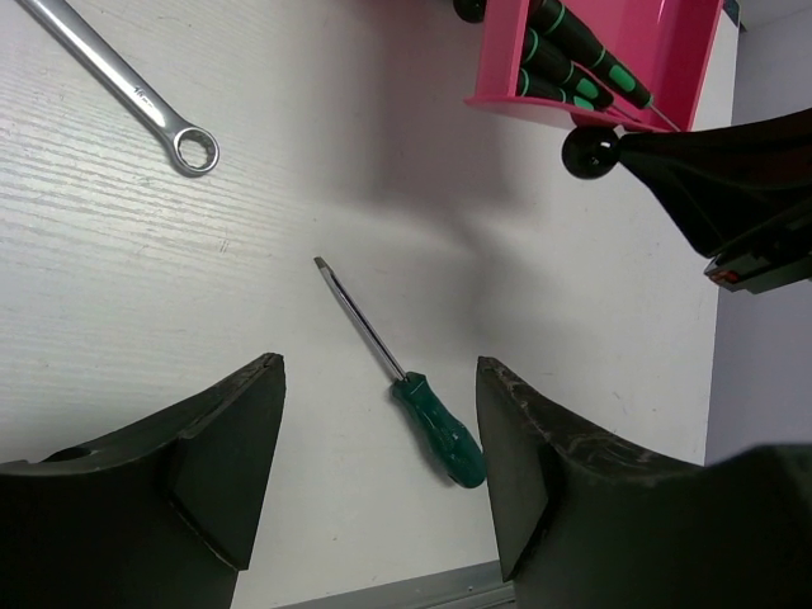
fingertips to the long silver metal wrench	21.4 cm
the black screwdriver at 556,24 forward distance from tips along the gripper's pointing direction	16.6 cm
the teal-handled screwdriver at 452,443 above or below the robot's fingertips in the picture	below
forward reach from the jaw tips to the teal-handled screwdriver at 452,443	6.3 cm
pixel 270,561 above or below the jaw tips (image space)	below
